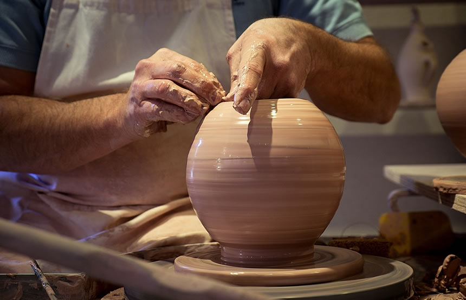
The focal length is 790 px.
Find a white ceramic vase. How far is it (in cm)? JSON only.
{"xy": [417, 66], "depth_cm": 227.8}
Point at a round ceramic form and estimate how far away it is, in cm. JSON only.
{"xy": [275, 276], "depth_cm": 95.0}
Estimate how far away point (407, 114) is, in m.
2.47
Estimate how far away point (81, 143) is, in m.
1.28
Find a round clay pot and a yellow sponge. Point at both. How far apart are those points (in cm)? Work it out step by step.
Round clay pot: at (266, 180), depth ≈ 97.3 cm
Yellow sponge: at (416, 231), depth ≈ 131.9 cm
Difference across the image ≈ 28.2 cm
Depth difference = 131.9 - 97.3 = 34.6 cm
Distance = √(difference across the image² + depth difference²) = √(28.2² + 34.6²) = 44.6 cm
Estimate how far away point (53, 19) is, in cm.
134.4
